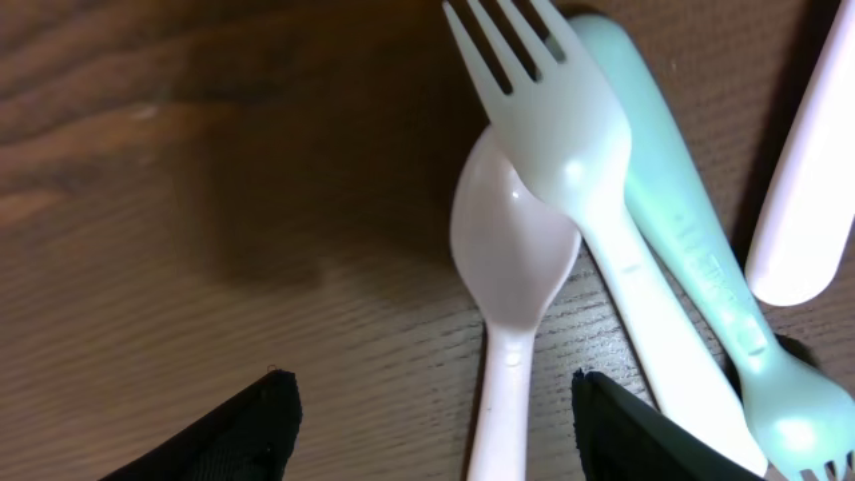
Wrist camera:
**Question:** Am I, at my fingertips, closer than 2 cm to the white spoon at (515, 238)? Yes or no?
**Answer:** No.

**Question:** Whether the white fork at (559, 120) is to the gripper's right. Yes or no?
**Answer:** Yes.

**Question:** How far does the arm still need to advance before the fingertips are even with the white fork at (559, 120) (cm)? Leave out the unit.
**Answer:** 2.2

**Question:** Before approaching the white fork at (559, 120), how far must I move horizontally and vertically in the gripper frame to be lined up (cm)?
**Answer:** 2.8 right / 5.5 up

